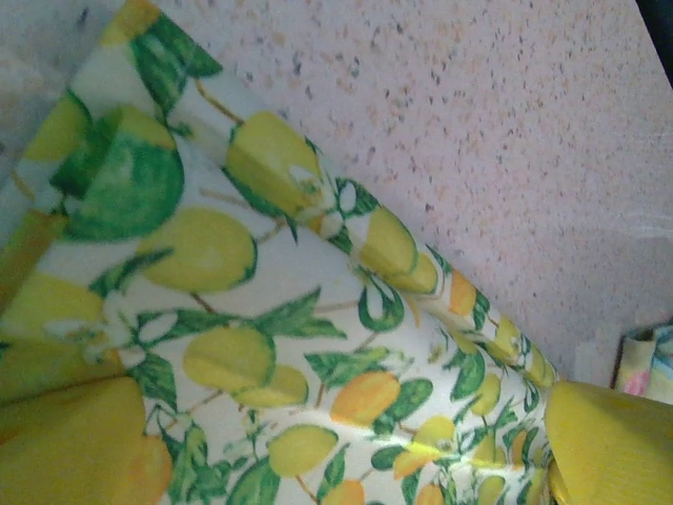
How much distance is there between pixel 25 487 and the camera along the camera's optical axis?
0.204 feet

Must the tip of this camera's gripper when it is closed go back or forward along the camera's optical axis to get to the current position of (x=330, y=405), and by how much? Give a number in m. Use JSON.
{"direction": "forward", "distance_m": 0.034}

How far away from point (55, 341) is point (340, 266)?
2.63 inches

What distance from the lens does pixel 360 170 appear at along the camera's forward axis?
0.132 meters

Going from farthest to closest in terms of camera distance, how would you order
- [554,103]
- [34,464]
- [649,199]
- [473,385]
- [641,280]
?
1. [641,280]
2. [649,199]
3. [554,103]
4. [473,385]
5. [34,464]

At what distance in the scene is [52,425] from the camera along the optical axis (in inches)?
2.72

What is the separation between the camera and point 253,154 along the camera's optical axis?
0.304 ft

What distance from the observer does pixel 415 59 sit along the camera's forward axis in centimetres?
13.9

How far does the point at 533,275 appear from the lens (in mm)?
221

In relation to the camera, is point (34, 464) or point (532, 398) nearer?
point (34, 464)

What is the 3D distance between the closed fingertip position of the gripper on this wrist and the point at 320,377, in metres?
0.026

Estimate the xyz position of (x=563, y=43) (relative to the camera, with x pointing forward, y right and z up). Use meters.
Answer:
(0.197, 0.110, 0.101)

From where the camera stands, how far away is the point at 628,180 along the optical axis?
28.6 cm

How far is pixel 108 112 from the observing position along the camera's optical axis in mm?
79

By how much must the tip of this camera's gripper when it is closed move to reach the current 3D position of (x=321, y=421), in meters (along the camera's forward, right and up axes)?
(0.035, -0.006, -0.019)

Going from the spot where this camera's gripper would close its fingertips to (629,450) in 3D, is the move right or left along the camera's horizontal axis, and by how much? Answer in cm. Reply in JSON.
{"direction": "right", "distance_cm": 4.8}

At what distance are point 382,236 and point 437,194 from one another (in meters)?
0.052

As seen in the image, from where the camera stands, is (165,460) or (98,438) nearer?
(98,438)

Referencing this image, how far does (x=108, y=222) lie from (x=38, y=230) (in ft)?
0.040

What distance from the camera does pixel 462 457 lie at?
0.181 m

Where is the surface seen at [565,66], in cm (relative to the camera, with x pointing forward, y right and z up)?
(20.2, 11.4, 9.2)

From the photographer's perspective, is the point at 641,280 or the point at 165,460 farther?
the point at 641,280

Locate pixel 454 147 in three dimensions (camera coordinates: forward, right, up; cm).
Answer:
(16.0, 4.6, 4.1)

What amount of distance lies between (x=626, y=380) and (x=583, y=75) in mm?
257

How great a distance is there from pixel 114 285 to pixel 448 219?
0.124 meters

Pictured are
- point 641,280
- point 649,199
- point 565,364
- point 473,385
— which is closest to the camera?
point 473,385

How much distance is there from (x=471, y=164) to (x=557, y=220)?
92 mm
